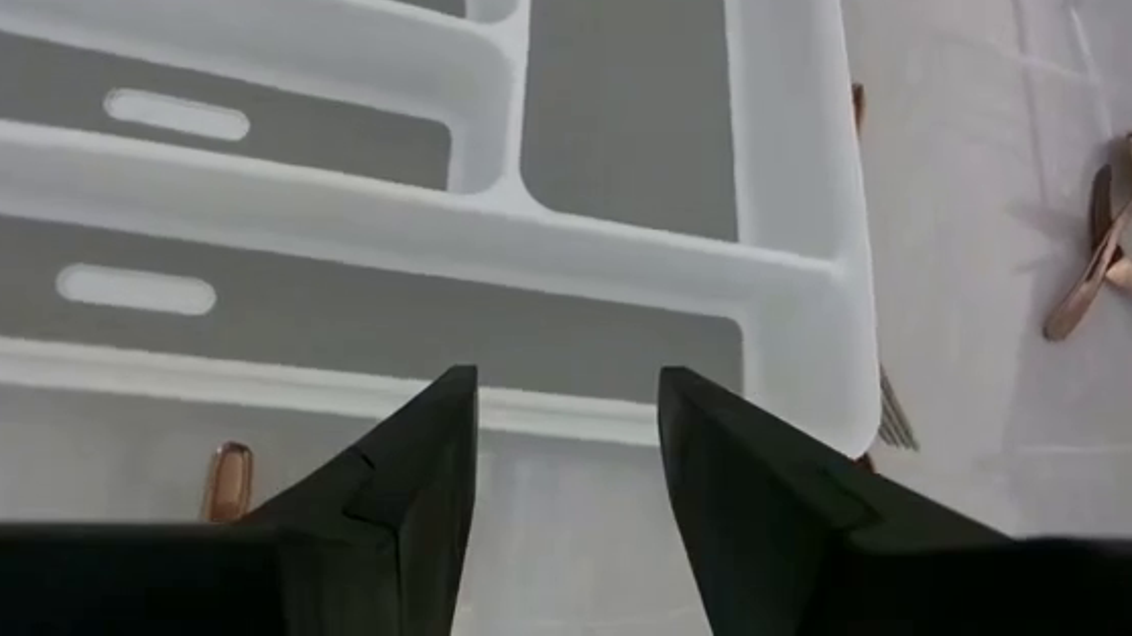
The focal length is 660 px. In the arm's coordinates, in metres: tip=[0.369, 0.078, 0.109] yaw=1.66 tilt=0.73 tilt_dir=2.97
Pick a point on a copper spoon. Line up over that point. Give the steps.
Copper spoon: at (1067, 313)
Going straight down, the gripper lands at: (460, 444)
Error right in the picture ≈ 0.293 m
Error up in the picture ≈ 0.069 m
Picture right, in the arm's axes = (cos(yaw), sin(yaw)) = (cos(1.66), sin(1.66)) = (-0.089, 0.996)
Picture up, in the arm's axes = (-sin(yaw), cos(yaw)) = (-0.996, -0.089)
Move = error right · picture right + error up · picture up = 0.293 · (-0.089, 0.996) + 0.069 · (-0.996, -0.089) = (-0.095, 0.286) m
Target = tip + move = (0.369, 0.078) + (-0.095, 0.286) = (0.274, 0.364) m
Length of the move = √((-0.095)² + 0.286²) = 0.301 m
Lined up already (within 0.02 m)? 0.301 ≥ 0.02, so no
